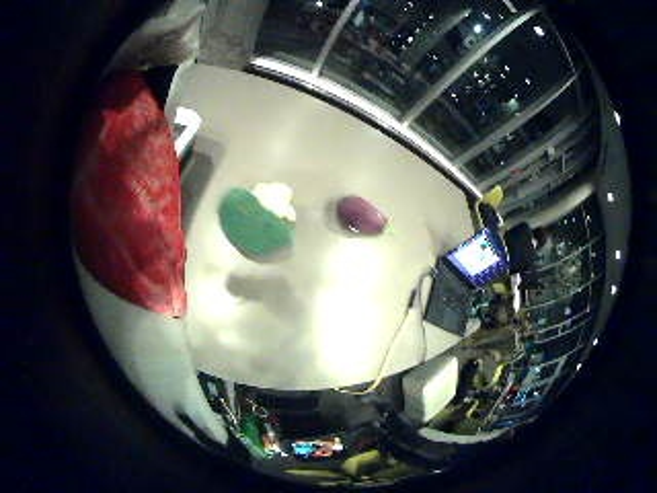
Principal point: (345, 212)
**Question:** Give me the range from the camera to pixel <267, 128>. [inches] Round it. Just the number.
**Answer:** 16

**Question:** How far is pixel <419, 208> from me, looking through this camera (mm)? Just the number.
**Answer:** 615

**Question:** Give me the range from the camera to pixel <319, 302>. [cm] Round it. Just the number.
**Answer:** 30

